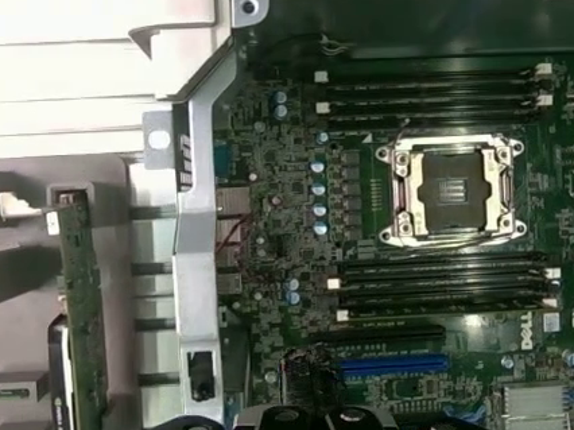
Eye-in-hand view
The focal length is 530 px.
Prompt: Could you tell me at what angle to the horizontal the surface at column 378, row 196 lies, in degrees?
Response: 1

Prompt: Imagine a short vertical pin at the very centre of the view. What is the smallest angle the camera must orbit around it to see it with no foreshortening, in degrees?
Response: 87

